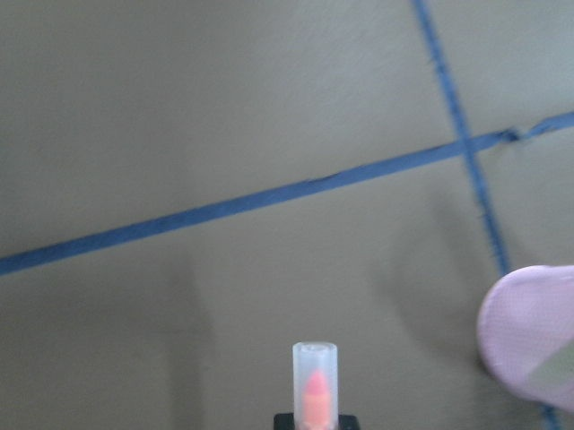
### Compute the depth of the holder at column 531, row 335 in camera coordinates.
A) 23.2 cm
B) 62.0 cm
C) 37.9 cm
A

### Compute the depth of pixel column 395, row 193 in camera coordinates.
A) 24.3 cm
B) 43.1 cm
A

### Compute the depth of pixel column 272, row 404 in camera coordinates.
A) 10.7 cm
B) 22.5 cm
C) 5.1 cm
B

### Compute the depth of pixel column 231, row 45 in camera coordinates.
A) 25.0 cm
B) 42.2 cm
A

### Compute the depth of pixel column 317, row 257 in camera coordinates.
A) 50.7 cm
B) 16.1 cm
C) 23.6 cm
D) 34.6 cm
C

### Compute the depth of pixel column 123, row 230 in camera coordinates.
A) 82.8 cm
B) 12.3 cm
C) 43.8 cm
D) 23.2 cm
D

